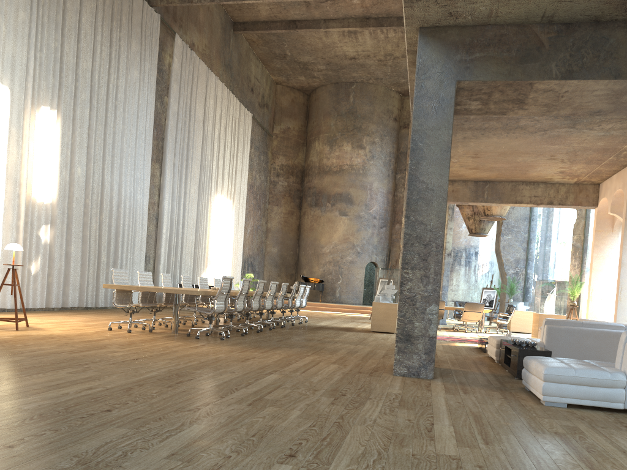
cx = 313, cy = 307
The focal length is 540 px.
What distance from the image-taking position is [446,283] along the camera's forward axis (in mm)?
19341

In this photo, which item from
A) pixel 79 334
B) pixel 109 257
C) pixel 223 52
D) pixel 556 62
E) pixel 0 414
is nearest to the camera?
pixel 0 414

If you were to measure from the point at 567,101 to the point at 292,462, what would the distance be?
5.57 meters

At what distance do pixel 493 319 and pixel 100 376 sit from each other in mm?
13267

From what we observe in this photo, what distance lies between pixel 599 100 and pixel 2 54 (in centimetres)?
1042

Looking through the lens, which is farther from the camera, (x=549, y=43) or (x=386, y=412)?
(x=549, y=43)

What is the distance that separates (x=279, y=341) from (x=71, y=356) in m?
3.86

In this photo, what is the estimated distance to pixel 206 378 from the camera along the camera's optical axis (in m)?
4.99

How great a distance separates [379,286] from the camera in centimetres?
5061

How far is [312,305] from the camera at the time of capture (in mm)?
25547

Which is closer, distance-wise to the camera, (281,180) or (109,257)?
(109,257)

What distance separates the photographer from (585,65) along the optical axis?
557cm

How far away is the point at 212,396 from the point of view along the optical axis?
4218 millimetres

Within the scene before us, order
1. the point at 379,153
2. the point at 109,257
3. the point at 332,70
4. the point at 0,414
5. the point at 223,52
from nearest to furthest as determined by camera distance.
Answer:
the point at 0,414
the point at 109,257
the point at 223,52
the point at 332,70
the point at 379,153

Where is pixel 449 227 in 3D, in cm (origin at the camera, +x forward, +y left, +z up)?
(1924, -485, 288)

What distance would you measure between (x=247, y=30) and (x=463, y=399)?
21144 millimetres

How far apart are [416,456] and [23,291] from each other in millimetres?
10720

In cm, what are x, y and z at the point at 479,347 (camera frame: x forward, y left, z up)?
(1046, -322, -77)

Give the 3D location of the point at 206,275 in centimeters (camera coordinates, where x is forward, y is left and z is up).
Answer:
(2061, 409, 123)

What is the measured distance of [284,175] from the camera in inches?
1127

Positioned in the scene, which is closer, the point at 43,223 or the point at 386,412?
the point at 386,412

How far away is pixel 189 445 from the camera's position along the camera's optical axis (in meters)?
2.89

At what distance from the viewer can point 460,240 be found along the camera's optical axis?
26242 mm
